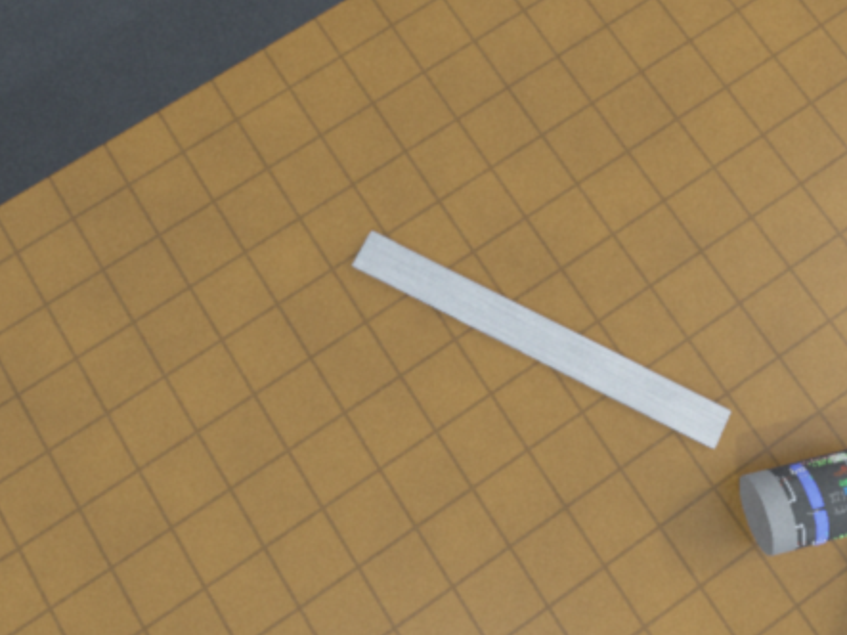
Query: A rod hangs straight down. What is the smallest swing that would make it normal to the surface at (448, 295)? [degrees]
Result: 0
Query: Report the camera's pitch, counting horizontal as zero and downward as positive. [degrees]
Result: 81
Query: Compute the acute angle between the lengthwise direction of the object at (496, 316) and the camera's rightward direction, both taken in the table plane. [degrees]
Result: 28
